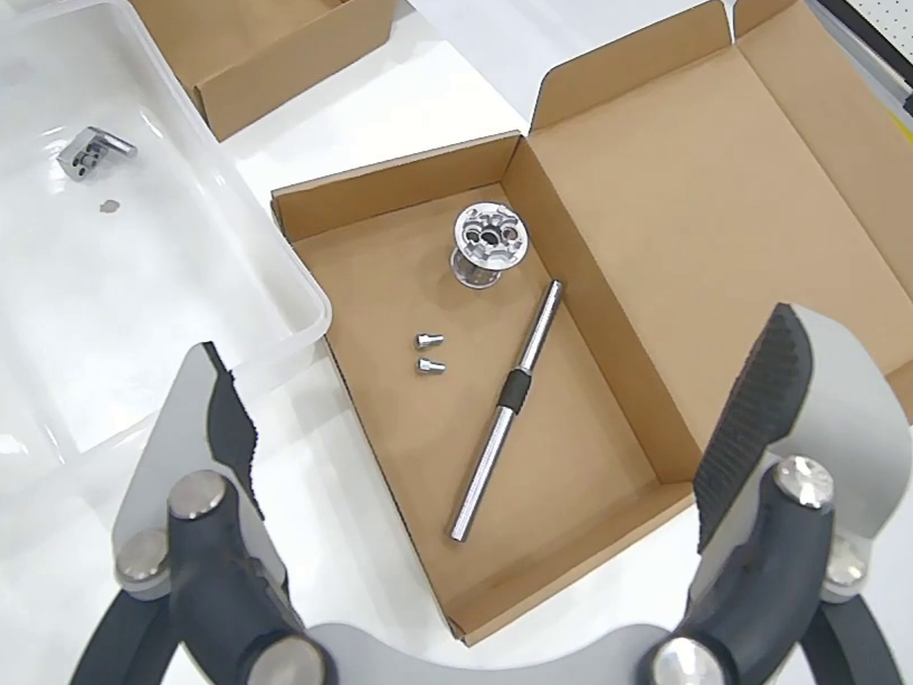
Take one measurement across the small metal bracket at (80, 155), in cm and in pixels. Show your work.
Actual size: about 4.4 cm
Edges: (61, 166), (116, 137)
Size in the image = sqrt((116 - 61)^2 + (166 - 137)^2) = 62 px
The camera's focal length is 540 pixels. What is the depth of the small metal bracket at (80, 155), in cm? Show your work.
Distance from the camera = focal length * actual size / size in the image = 540 * 4.4 / 62 = 38.3 cm
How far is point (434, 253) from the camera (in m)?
0.451
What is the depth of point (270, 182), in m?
0.439
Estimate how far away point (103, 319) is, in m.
0.369
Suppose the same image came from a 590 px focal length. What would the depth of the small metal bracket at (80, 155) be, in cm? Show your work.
Distance from the camera = focal length * actual size / size in the image = 590 * 4.4 / 62 = 41.9 cm
